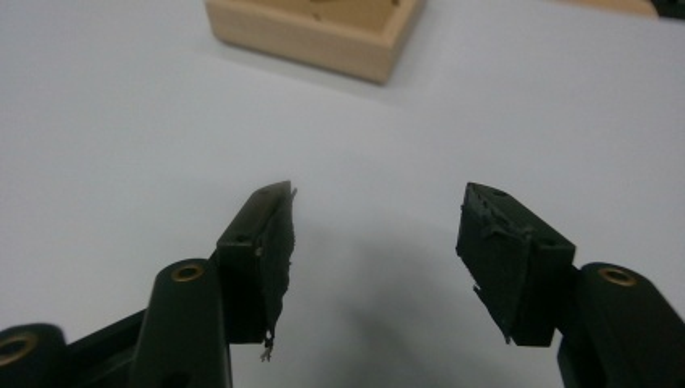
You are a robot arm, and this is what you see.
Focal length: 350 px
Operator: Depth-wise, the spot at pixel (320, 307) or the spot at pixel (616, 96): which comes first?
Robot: the spot at pixel (320, 307)
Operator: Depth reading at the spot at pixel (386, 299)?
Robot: around 141 mm
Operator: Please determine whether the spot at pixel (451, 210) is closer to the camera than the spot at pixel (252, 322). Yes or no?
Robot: no
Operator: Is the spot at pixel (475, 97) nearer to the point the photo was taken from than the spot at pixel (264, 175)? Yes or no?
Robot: no
